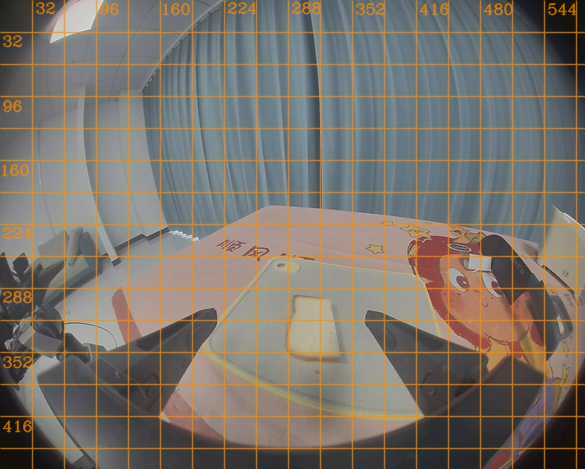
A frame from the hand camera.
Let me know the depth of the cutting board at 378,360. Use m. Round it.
0.11
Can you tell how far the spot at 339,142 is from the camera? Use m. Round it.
0.84
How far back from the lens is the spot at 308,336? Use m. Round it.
0.14
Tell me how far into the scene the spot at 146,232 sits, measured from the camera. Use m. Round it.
2.34
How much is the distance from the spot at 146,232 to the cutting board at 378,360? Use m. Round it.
3.62
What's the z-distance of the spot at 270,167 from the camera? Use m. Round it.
1.14
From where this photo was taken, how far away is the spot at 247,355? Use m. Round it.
0.13
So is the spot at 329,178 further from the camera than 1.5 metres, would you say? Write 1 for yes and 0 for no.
0
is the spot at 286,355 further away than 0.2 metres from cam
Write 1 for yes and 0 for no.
0
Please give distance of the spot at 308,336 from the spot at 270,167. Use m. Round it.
1.19
